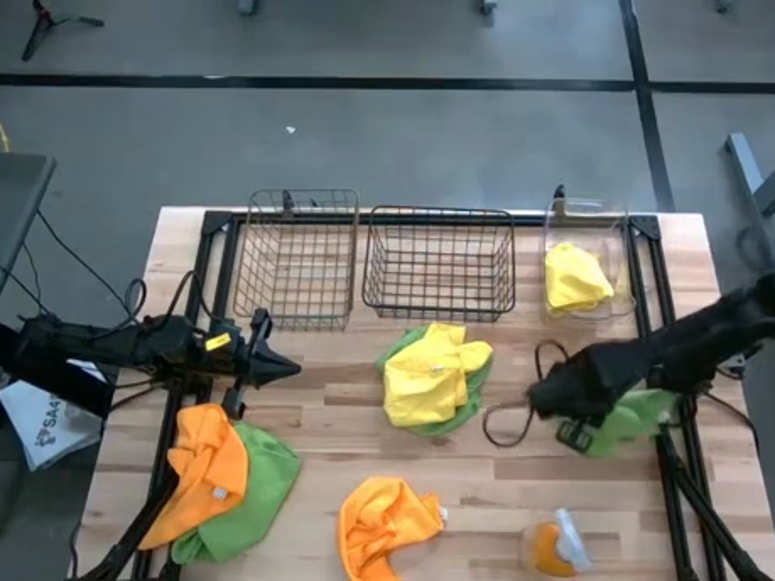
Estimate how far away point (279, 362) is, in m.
0.862
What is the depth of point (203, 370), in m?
0.854
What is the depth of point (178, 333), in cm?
78.3
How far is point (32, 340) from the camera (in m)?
0.869
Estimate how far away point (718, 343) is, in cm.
81.9
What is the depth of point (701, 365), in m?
0.864
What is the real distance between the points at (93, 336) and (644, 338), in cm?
84.3
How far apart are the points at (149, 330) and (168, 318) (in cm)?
3.1
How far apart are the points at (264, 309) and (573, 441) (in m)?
0.550
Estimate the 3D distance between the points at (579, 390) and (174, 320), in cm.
60.1
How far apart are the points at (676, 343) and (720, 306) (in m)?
0.070
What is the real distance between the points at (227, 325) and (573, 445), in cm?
57.7
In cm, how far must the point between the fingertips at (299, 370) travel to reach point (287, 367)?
2.0
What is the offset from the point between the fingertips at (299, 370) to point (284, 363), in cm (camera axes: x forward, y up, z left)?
-0.5, 1.1, 2.3
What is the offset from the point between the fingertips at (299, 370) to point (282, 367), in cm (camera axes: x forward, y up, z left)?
-0.9, 0.6, 2.5
